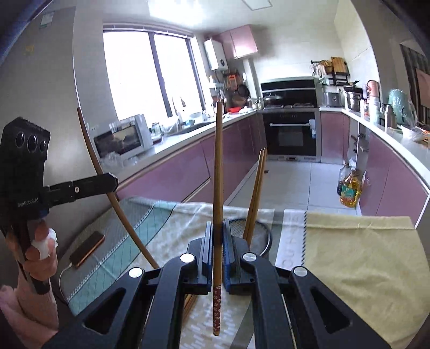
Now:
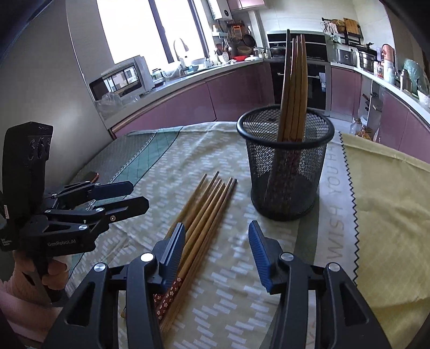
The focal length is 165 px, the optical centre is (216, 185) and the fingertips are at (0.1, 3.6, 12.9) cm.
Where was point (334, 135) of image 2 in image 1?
[299, 218]
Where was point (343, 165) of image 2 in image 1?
[301, 247]
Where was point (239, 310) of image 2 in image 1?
[206, 347]
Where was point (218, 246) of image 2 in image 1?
[196, 308]
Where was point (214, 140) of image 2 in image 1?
[199, 223]
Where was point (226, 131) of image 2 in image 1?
[209, 215]
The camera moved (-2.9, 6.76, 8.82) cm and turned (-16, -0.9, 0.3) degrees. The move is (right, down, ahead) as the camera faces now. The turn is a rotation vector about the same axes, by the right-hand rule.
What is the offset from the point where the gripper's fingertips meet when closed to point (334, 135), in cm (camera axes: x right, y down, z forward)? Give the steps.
Same point in image 1: (299, 218)
Lens distortion: too large to triangulate
Depth by eye ≈ 23.0 cm
Right of the camera ≈ 21.3 cm
Down from the camera ≈ -9.0 cm
From the fingertips = (right, down, depth) - fingertips = (21.3, -9.0, 23.0) - (0.1, 3.6, 12.9) = (21.2, -12.6, 10.1) cm
Is that point where the fingertips would close? no
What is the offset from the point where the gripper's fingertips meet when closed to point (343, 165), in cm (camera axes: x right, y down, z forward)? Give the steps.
Same point in image 1: (301, 247)
Lens distortion: too large to triangulate
Depth by eye ≈ 19.1 cm
Right of the camera ≈ 19.0 cm
Down from the camera ≈ -3.0 cm
From the fingertips = (right, down, depth) - fingertips = (19.0, -3.0, 19.1) - (0.1, 3.6, 12.9) = (18.9, -6.6, 6.2) cm
Is that point where the fingertips would close? no
